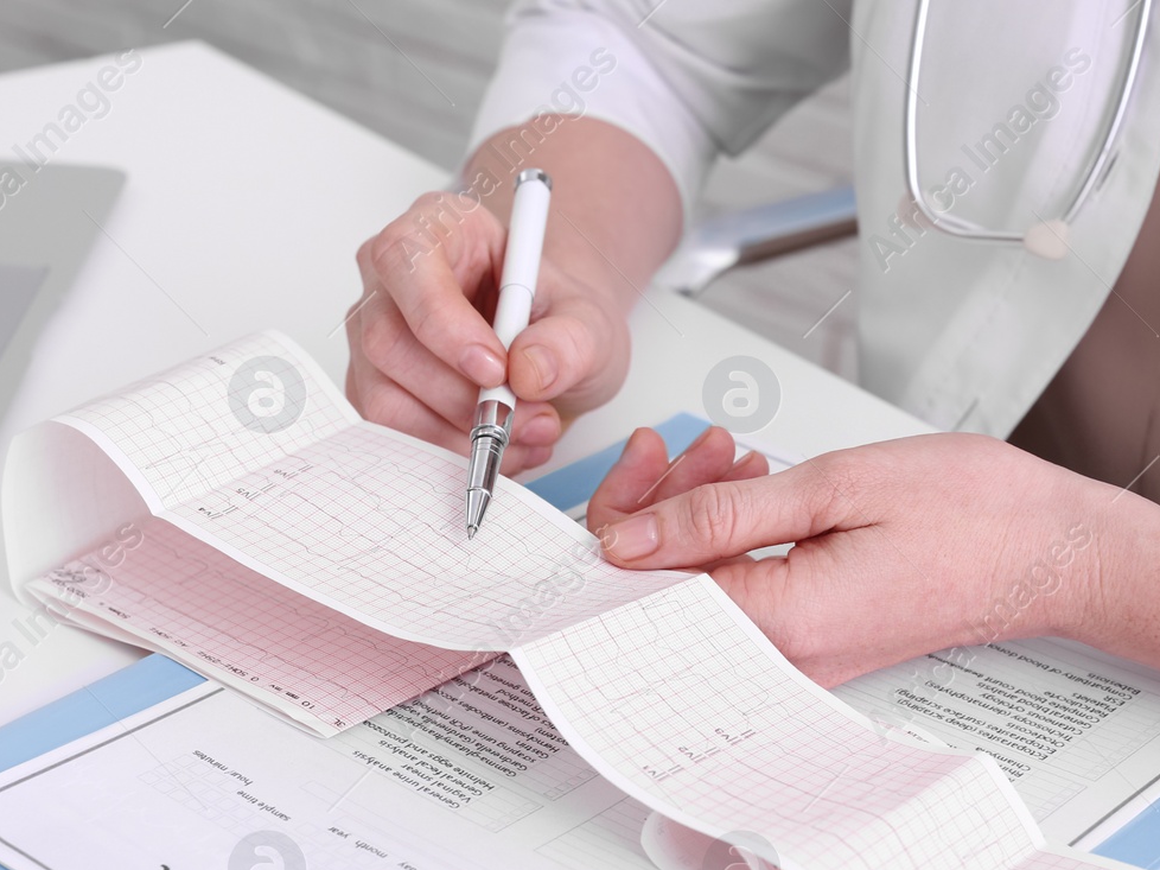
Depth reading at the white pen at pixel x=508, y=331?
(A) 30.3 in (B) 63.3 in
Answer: A
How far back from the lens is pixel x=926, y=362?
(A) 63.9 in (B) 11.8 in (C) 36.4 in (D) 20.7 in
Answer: C
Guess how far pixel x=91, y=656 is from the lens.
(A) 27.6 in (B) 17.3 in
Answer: A
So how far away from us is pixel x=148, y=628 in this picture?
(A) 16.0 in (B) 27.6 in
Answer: B
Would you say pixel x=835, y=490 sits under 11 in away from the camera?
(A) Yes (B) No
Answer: B
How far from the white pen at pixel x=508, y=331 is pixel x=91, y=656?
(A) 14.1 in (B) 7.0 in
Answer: B
